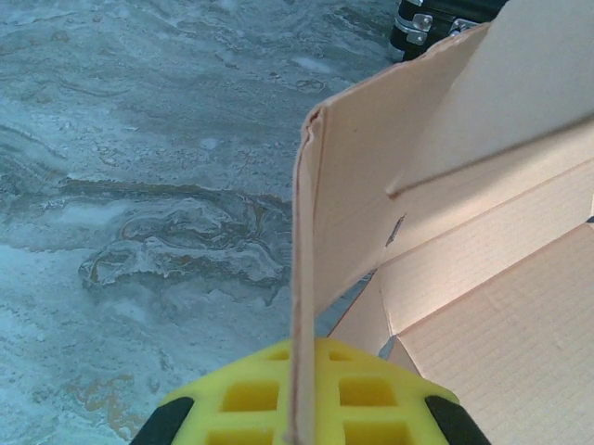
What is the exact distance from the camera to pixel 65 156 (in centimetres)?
22.5

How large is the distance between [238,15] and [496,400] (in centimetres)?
33.9

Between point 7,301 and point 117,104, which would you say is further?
point 117,104

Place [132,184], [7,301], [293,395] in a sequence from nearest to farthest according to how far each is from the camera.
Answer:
[293,395] < [7,301] < [132,184]

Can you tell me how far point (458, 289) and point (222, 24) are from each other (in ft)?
0.931

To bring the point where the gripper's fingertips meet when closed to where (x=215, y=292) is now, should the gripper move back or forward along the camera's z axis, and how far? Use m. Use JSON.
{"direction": "forward", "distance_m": 0.095}

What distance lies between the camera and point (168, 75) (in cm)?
27.1

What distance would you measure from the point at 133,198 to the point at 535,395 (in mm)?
231

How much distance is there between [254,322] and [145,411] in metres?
0.061

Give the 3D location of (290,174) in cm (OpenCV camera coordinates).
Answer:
(-0.7, -3.1, 23.1)

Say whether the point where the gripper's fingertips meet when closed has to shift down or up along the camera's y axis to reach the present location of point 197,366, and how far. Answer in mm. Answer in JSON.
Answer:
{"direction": "down", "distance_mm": 32}

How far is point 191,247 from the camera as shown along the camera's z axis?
200mm

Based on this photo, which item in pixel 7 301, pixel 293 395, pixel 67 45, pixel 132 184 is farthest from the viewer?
pixel 67 45

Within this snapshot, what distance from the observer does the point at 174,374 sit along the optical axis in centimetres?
16.6

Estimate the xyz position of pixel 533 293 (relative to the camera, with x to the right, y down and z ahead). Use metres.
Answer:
(0.120, 0.037, 0.187)

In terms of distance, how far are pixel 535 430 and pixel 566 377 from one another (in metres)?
0.031

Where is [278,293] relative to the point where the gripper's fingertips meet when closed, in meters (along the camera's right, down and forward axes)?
(-0.013, 0.002, 0.097)

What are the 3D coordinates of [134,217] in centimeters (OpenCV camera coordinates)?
(-9.5, -0.3, 20.7)

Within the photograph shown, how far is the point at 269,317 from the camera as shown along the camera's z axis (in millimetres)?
184

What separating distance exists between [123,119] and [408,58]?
0.713 ft

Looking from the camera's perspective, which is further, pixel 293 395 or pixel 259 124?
pixel 259 124

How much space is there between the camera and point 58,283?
0.184m

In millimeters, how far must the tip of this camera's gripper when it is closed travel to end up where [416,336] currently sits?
95

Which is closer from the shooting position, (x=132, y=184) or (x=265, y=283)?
(x=265, y=283)

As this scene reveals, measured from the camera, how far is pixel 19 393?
0.515 feet

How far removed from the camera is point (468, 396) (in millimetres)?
161

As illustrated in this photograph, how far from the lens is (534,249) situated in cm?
19.8
